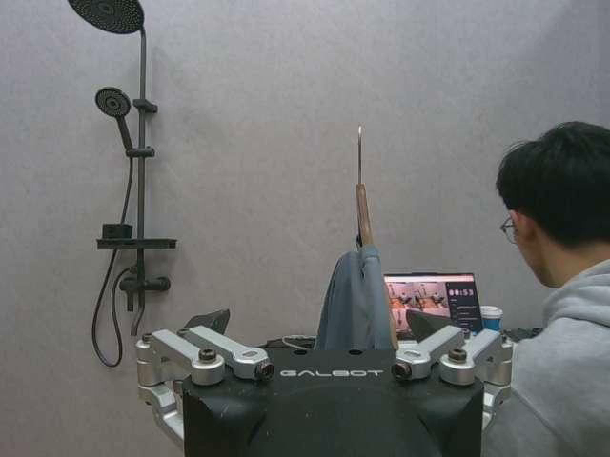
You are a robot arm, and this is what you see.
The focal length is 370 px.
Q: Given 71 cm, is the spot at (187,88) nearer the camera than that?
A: No
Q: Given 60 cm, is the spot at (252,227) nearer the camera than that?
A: No
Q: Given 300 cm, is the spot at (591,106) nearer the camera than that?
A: Yes
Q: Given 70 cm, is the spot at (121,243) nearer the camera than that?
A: No
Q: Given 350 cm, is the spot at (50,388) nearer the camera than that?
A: Yes
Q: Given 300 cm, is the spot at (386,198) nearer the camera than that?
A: Yes
